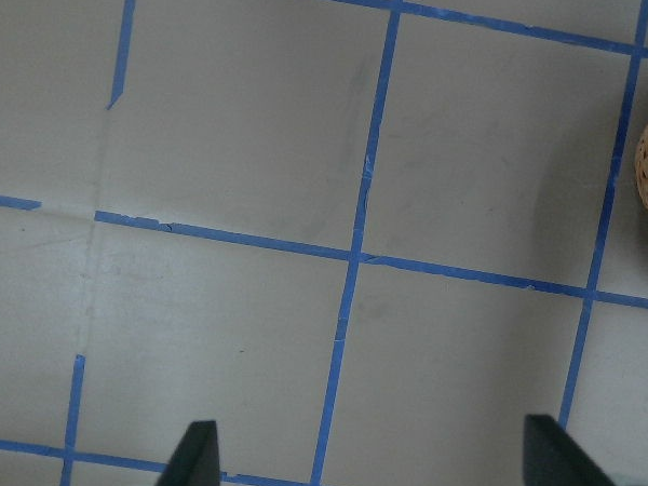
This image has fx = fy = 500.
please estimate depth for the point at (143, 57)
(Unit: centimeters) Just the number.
46.8
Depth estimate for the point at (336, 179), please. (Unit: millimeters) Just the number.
479
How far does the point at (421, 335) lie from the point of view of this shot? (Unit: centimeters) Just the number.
49.2
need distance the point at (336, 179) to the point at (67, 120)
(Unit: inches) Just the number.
10.1
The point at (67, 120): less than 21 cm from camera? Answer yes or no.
no
